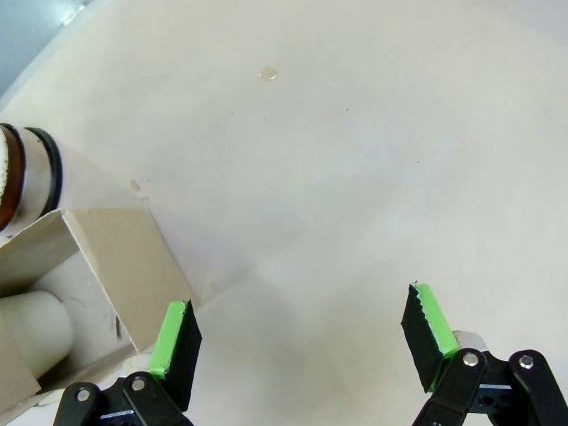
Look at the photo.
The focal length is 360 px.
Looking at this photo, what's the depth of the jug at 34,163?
~0.237 m
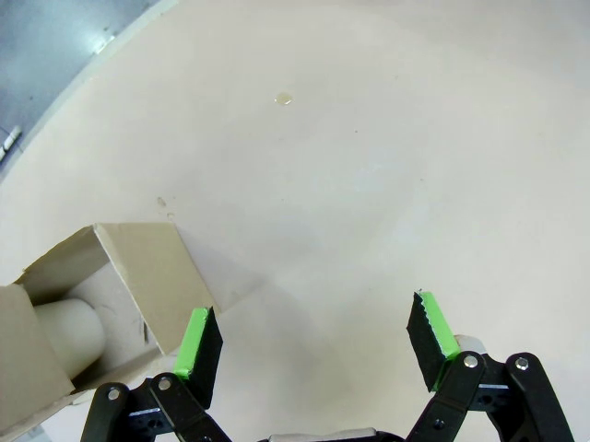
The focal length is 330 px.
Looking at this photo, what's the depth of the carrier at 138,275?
~0.172 m
